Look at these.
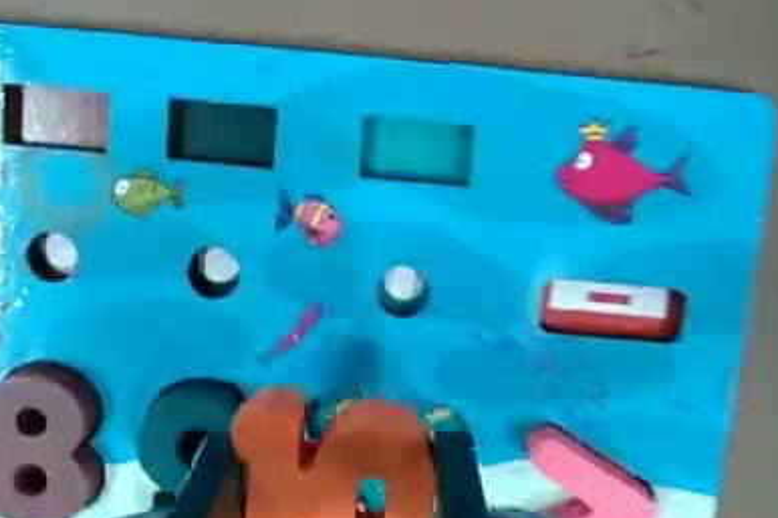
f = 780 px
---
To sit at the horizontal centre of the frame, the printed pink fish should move left.
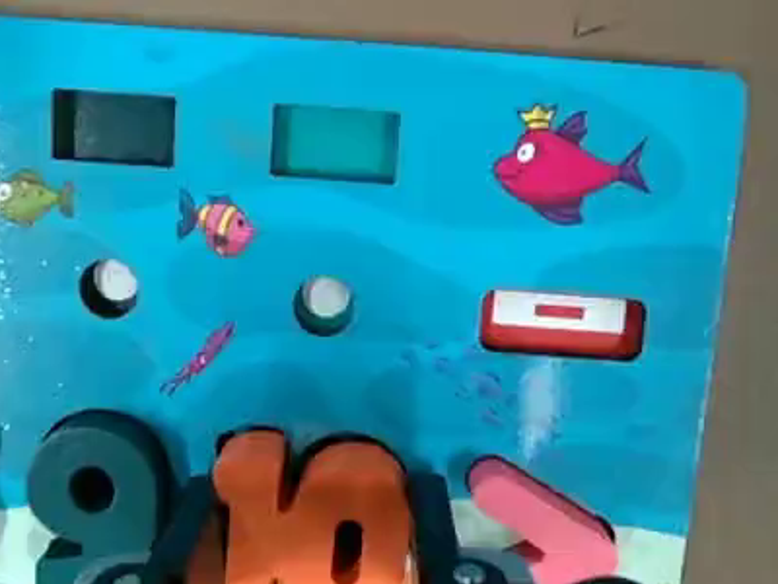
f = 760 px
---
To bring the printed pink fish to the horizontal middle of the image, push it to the right.
